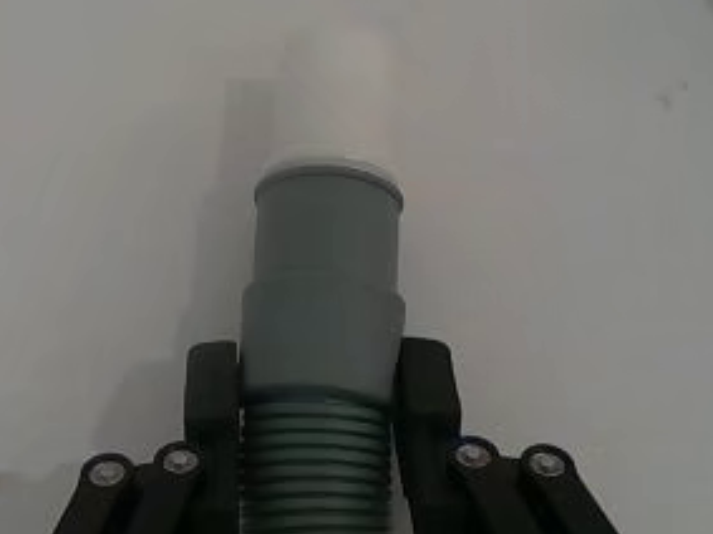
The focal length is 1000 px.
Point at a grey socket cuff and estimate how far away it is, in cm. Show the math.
Pixel: (321, 313)
Edges: (320, 394), (329, 165)
Apparent size = sqrt((329 - 320)^2 + (394 - 165)^2) = 229 px
True size: about 3.9 cm
Depth = focal length * true size / apparent size = 1000 * 3.9 / 229 = 17.0 cm
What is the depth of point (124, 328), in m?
0.194
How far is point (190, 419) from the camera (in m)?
0.156
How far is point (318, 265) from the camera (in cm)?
16.7
